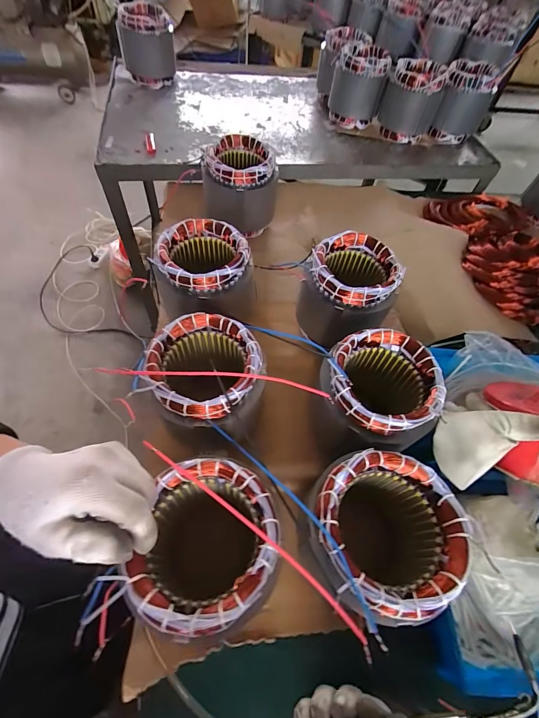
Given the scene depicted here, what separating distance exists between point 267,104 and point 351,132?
318 mm

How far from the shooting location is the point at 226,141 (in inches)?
27.51

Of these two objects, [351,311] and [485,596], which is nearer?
[485,596]

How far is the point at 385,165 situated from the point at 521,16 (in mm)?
1300

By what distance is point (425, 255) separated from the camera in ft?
2.381

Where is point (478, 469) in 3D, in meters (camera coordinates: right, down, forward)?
(0.250, 0.132, 0.394)

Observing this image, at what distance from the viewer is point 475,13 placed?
1414 millimetres

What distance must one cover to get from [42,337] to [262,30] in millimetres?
1859

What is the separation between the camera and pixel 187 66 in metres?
1.229

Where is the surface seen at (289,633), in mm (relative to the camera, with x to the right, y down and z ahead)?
(24, 320, 387)

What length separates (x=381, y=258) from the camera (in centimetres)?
55.2

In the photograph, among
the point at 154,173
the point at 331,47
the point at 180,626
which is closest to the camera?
the point at 180,626

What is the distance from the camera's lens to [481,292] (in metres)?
0.690

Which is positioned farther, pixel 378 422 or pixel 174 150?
pixel 174 150

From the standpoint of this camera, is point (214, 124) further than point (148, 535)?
Yes

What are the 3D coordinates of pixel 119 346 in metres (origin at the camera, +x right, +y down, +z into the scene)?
(-0.699, -0.056, 1.541)

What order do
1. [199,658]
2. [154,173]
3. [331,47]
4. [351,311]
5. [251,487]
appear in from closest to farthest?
1. [251,487]
2. [199,658]
3. [351,311]
4. [154,173]
5. [331,47]

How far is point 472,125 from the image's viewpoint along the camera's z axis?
1.038 metres

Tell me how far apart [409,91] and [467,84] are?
0.544 ft

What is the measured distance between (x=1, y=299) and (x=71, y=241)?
475 mm

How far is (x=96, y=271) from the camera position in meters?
1.802

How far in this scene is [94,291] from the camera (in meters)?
1.734

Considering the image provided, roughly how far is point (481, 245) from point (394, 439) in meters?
0.618
